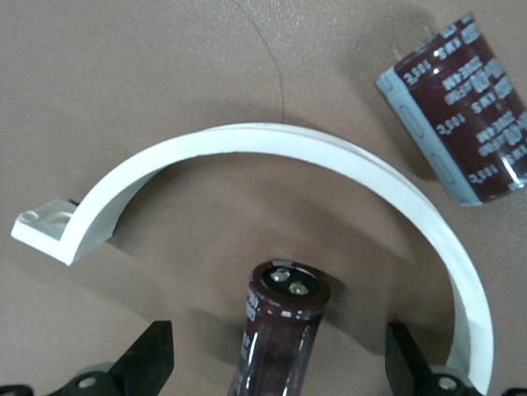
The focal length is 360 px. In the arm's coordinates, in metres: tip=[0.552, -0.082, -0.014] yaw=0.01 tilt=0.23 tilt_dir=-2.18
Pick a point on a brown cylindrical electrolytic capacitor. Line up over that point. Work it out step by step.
Brown cylindrical electrolytic capacitor: pixel (278, 343)
Where the gripper would land: (279, 342)
Error right in the picture ≈ 0.007 m
Error up in the picture ≈ 0.025 m
Picture right, in the arm's axes = (cos(yaw), sin(yaw)) = (cos(0.01), sin(0.01)) = (1.000, 0.010)
Picture up, in the arm's axes = (-sin(yaw), cos(yaw)) = (-0.010, 1.000)
Move = error right × picture right + error up × picture up = 0.007 × (1.000, 0.010) + 0.025 × (-0.010, 1.000) = (0.007, 0.025) m
New position = tip + move = (0.552, -0.082) + (0.007, 0.025) = (0.559, -0.057) m
Length of the move = √(0.007² + 0.025²) = 0.026 m
Lined up to begin with (within 0.02 m)? 0.026 ≥ 0.02, so no
